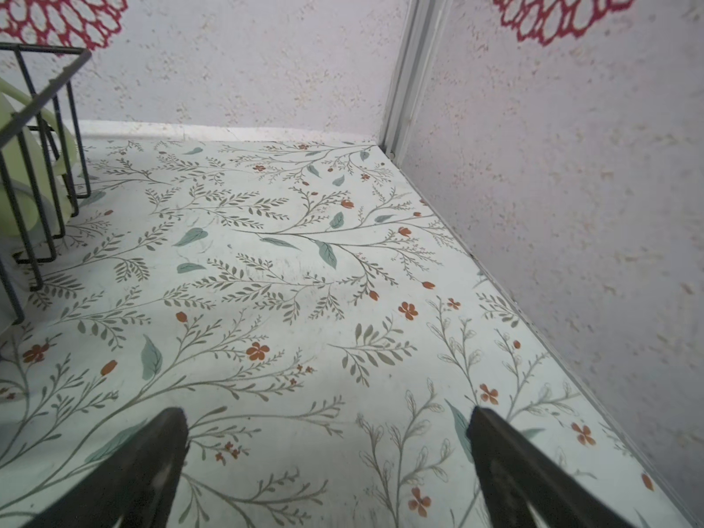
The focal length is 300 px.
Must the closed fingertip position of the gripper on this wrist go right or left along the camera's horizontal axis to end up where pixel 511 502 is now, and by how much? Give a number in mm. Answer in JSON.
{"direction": "right", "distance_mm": 50}

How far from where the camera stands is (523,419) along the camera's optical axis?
0.21 metres

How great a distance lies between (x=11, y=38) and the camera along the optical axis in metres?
0.30

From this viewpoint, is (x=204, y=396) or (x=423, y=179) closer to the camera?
(x=204, y=396)

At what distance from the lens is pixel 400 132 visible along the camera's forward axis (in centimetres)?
51.4

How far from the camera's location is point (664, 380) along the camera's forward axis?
24.7 cm

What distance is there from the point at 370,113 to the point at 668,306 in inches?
17.18

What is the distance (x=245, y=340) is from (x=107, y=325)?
0.10 meters

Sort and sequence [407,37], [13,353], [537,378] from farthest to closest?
[407,37] > [537,378] > [13,353]

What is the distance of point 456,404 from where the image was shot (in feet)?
0.69

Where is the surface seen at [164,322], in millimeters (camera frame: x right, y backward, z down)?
(-137, -206, 40)

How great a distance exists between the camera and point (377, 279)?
27.7 cm

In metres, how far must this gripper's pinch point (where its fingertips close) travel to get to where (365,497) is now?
0.10

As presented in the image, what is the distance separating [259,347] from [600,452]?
0.23m

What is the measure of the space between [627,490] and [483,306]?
13.4 cm

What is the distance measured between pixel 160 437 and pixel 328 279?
0.19 meters

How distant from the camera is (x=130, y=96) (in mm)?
376

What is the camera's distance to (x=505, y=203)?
0.36m

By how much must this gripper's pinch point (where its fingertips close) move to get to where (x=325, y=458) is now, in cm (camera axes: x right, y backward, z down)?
(-0.8, -7.6, 5.6)

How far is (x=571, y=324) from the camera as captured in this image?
1.006 ft

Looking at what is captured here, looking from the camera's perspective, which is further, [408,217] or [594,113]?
[408,217]

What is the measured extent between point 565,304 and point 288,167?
1.131 feet

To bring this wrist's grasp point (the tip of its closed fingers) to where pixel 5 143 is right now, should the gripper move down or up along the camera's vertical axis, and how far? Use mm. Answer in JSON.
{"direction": "up", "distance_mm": 102}

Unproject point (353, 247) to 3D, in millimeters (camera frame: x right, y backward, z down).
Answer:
(1, -301, -16)

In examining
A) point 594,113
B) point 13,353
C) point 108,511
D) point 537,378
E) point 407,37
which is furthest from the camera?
point 407,37

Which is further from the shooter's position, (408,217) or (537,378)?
(408,217)

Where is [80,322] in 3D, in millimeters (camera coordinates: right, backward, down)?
(-191, -193, 38)
